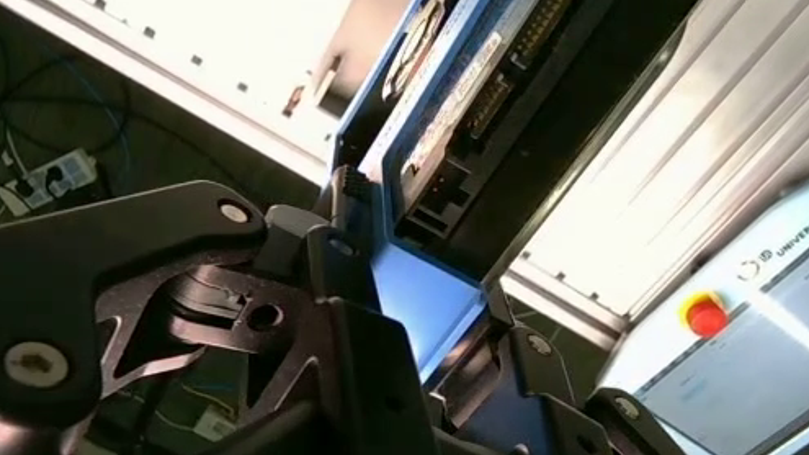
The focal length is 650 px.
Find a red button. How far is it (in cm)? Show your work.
Pixel: (705, 316)
Edge pixels: (692, 304), (720, 332)
Size in the image = √((720 - 692)² + (332 - 304)²) = 40 px
Physical size ≈ 3.3 cm
Distance from the camera = focal length × physical size / size in the image = 650 × 3.3 / 40 = 53.6 cm
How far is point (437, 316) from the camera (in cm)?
13.5
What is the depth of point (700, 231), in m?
0.56
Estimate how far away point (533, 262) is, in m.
0.58
